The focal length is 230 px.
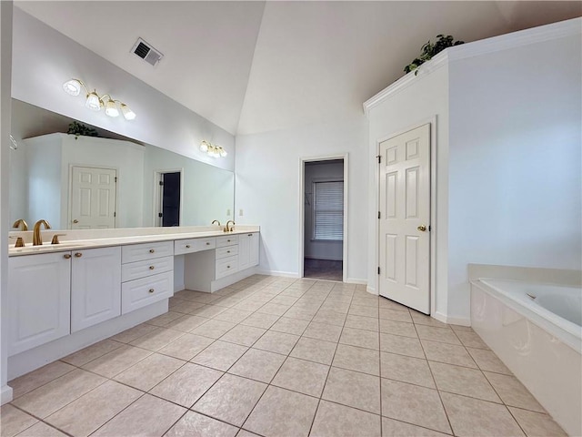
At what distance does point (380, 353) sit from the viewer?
1684 mm

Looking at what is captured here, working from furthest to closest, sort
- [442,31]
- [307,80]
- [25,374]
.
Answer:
[307,80], [442,31], [25,374]

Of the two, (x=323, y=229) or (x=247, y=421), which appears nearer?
(x=247, y=421)

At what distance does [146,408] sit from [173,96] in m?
3.24

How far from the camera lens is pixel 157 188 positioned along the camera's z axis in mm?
2838

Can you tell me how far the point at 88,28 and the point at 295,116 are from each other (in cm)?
256

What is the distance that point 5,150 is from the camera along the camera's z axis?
1231mm

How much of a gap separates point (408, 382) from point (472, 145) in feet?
6.94

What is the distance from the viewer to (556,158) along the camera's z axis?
6.34ft

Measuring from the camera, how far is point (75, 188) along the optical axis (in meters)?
2.04

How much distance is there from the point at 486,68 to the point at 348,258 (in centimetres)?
263

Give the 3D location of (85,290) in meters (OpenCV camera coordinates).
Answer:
(-1.52, 0.53, 1.67)

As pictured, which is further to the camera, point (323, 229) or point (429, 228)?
point (323, 229)

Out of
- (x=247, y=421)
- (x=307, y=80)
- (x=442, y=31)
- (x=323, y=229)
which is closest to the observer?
(x=247, y=421)

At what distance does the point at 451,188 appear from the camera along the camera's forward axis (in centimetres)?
218

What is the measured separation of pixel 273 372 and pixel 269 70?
143 inches

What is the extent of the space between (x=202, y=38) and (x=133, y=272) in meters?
2.69

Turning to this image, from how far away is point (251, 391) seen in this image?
130 cm

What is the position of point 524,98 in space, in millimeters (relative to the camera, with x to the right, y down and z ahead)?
(2085, -1069, 2014)

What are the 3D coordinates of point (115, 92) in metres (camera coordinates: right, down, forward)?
(-1.83, -1.31, 2.34)

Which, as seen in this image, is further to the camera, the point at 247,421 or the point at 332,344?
the point at 332,344

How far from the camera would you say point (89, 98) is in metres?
2.11

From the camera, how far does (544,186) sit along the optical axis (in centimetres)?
196
